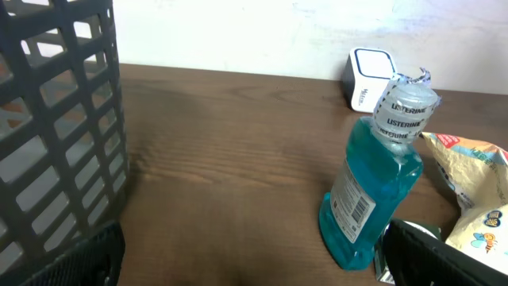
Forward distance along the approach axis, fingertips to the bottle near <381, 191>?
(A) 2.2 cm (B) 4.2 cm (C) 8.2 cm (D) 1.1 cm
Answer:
(C)
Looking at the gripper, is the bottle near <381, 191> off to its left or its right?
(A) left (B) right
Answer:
(B)
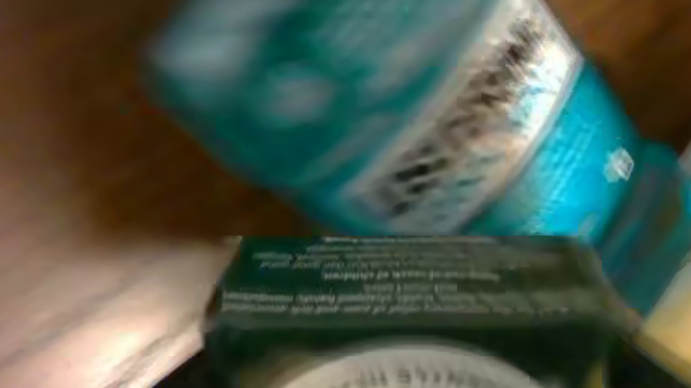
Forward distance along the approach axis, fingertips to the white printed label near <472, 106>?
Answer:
2.2 cm
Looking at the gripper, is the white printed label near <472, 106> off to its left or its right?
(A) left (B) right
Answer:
(B)
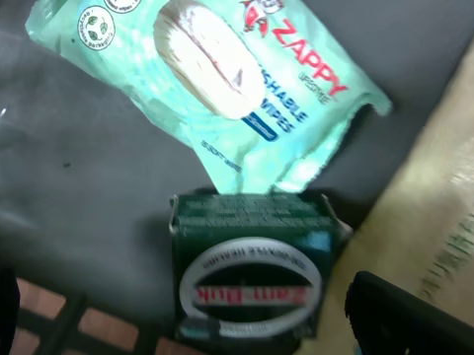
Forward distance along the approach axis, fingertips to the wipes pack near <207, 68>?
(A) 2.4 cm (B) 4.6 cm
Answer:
(B)
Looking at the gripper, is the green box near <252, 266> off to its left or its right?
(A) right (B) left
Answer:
(A)
